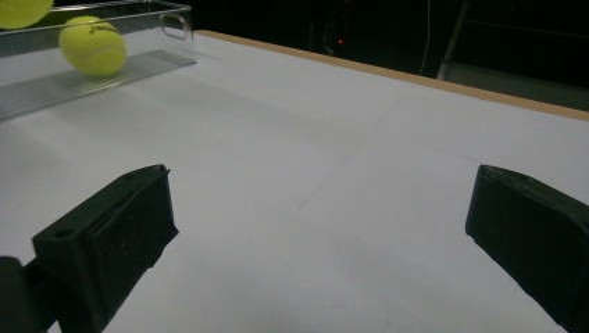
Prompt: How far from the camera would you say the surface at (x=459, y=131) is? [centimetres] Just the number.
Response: 29.8

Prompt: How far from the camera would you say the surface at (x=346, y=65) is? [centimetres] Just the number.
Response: 47.5

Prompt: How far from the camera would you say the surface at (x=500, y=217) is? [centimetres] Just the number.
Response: 8.1

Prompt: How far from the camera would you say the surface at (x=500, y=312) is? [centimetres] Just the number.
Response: 14.8

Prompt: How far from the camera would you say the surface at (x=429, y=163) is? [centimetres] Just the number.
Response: 25.1

